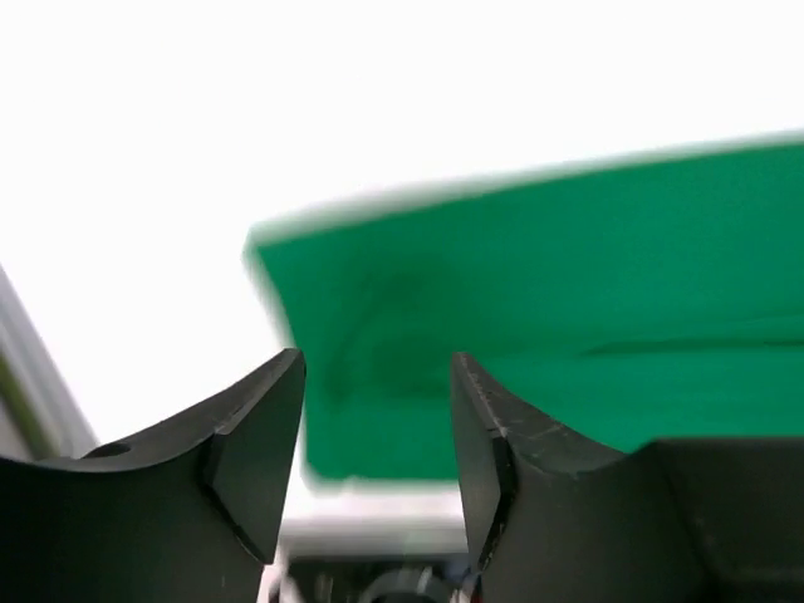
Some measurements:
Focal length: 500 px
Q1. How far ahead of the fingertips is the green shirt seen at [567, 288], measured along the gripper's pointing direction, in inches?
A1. 4.1 inches.

